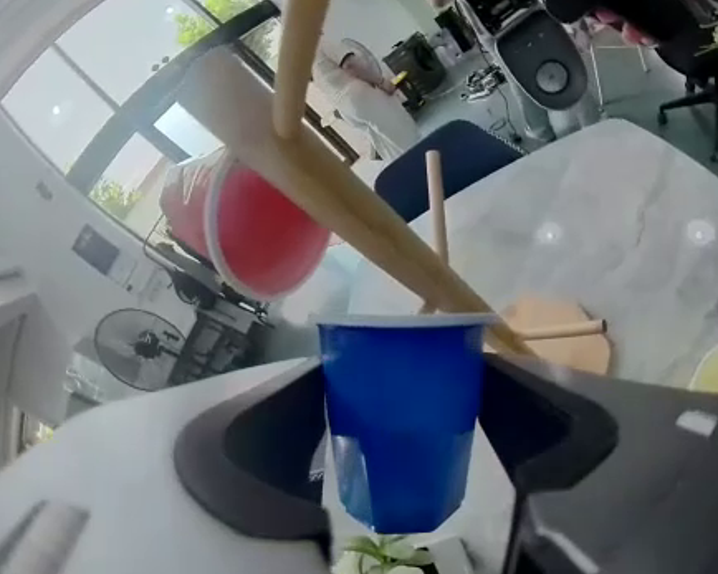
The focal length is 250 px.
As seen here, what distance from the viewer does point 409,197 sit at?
567 millimetres

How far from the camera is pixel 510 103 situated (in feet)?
5.038

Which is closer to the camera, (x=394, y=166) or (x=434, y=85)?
(x=394, y=166)

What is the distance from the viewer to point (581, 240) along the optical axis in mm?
227

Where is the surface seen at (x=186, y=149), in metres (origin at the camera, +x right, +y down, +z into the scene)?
(-2.036, -1.436, 2.356)

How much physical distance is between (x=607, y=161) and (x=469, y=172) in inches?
11.61

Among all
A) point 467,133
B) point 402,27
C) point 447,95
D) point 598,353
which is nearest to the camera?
point 598,353

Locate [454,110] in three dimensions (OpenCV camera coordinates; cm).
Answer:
(100.5, -193.7, 216.6)

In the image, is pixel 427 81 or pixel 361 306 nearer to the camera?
pixel 361 306

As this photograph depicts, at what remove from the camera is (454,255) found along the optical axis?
1.248 ft

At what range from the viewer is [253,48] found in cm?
234.1

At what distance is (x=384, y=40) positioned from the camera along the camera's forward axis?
2.923 m

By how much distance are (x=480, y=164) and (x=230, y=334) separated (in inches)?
109.14

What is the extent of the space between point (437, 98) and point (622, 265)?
11.807 ft

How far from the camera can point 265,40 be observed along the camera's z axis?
2.375 meters

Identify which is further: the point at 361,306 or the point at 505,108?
the point at 505,108

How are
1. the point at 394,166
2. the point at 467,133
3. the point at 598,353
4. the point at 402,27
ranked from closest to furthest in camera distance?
the point at 598,353 < the point at 467,133 < the point at 394,166 < the point at 402,27

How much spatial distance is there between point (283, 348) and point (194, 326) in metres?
0.913

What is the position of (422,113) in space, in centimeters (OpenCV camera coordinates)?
(77.9, -226.5, 268.6)

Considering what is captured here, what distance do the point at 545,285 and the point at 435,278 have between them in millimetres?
223

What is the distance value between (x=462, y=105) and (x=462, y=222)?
2690mm

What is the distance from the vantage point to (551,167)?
0.945ft

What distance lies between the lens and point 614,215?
198mm
